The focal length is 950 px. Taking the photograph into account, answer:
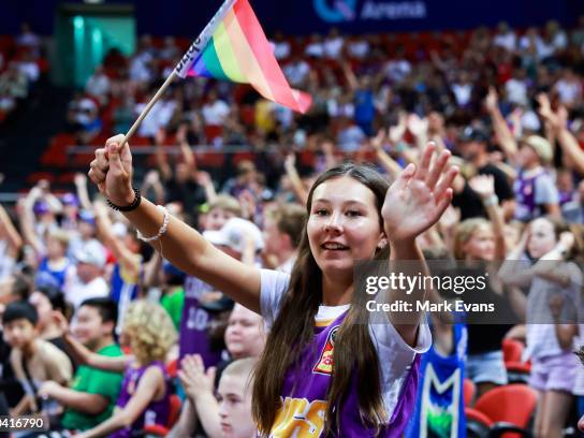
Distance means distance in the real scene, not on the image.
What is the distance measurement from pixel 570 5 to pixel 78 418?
17010 millimetres

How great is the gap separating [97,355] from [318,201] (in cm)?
286

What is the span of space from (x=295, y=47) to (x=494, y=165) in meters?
13.9

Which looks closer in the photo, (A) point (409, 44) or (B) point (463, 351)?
(B) point (463, 351)

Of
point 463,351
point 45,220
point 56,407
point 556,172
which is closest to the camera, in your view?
point 463,351

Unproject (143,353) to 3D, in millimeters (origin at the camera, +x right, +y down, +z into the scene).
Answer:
(-741, 672, 4732)

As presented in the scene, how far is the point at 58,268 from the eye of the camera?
28.5ft

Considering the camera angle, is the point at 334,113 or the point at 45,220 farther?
the point at 334,113

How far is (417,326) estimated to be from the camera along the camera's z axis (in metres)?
2.25

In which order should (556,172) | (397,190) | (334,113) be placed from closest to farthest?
(397,190)
(556,172)
(334,113)

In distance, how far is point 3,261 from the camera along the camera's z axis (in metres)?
9.73

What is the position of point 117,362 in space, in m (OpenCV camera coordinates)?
(-0.92, 0.76, 5.03)

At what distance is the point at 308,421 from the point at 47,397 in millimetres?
2920

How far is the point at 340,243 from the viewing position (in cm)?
245

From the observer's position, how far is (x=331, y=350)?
242 cm

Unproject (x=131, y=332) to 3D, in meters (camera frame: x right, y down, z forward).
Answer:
(-0.80, 0.57, 4.75)

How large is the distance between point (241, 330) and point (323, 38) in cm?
1724

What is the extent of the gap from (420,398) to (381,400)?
1.55 metres

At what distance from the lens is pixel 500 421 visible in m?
4.80

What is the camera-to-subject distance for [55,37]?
74.6ft

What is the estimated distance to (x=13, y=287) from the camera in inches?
260

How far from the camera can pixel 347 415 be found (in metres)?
2.35

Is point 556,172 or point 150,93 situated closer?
point 556,172
